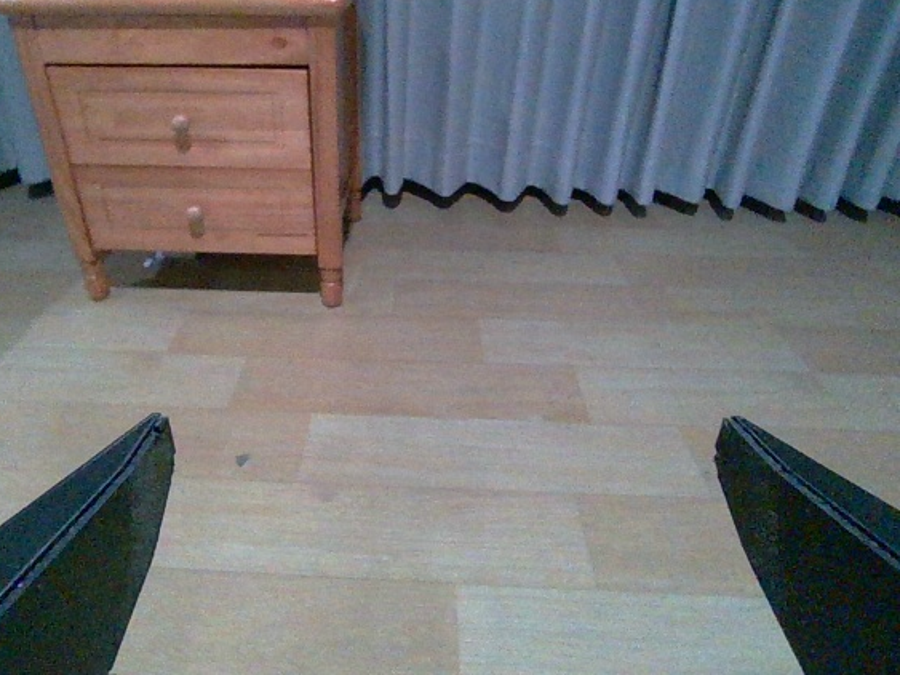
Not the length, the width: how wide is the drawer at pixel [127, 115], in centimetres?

13.8

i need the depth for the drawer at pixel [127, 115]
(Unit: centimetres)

91.1

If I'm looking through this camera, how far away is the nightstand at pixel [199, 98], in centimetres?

89.2

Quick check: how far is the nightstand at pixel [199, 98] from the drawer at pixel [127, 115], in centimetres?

11.3

